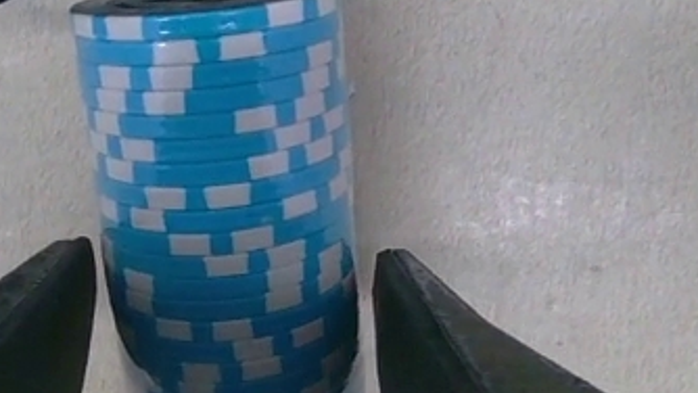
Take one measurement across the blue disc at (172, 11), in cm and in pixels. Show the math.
Real size ≈ 3.6 cm
Opposite edges: (74, 17), (337, 2)
Apparent size = √((337 - 74)² + (17 - 2)²) = 263 px
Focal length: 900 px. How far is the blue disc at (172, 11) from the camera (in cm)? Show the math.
Distance from the camera = focal length · real size / apparent size = 900 · 3.6 / 263 = 12.3 cm
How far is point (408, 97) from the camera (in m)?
0.160
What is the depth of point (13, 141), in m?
0.163
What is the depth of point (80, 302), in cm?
13.7
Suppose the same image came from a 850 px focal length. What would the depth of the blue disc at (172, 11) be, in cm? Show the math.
Distance from the camera = focal length · real size / apparent size = 850 · 3.6 / 263 = 11.6 cm
